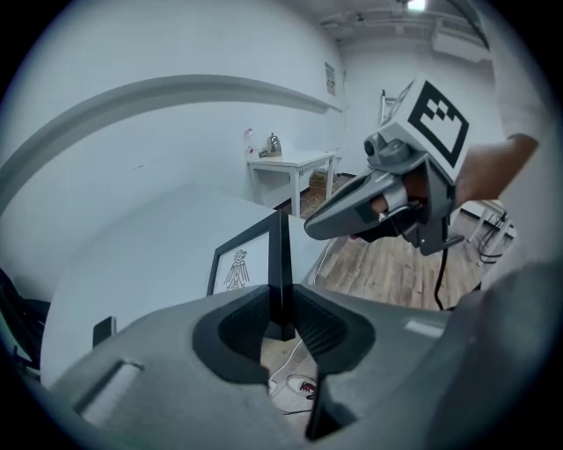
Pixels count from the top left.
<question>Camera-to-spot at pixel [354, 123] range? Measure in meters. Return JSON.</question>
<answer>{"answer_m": 2.27}</answer>
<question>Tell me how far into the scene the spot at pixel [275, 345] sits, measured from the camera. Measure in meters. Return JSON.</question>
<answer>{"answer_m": 0.64}</answer>
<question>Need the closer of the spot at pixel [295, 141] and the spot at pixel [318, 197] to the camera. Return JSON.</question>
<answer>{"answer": "spot at pixel [295, 141]"}</answer>
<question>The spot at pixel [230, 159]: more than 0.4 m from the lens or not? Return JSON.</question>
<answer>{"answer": true}</answer>
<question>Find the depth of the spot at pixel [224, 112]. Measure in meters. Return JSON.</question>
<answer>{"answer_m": 0.82}</answer>
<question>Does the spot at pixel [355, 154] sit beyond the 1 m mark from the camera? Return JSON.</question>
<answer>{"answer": true}</answer>
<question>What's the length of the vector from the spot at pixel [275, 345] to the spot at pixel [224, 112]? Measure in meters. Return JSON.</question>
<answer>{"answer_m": 1.69}</answer>
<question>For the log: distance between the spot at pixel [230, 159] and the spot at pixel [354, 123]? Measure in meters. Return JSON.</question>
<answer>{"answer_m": 2.89}</answer>
